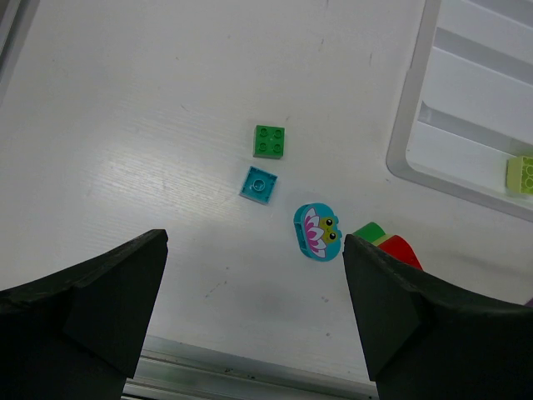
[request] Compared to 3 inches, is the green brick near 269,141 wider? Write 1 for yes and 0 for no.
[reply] 0
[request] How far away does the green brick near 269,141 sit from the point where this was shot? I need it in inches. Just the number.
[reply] 14.0
